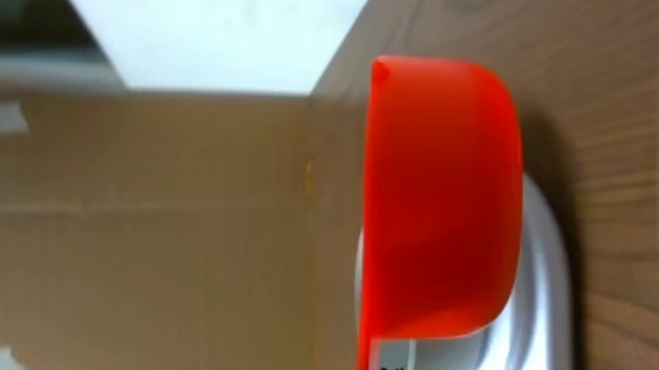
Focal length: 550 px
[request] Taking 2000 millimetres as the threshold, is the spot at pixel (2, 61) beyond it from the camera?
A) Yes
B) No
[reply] B)
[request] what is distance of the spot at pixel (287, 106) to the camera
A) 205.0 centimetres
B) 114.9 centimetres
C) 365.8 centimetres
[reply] B)
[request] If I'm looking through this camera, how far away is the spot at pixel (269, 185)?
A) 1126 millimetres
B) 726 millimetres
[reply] A)
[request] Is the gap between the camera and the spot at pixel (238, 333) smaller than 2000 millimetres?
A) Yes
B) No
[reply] A)
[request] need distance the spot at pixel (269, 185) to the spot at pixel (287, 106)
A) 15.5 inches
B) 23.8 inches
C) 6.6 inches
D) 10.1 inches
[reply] C)
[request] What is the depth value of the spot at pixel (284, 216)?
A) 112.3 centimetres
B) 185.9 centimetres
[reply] A)
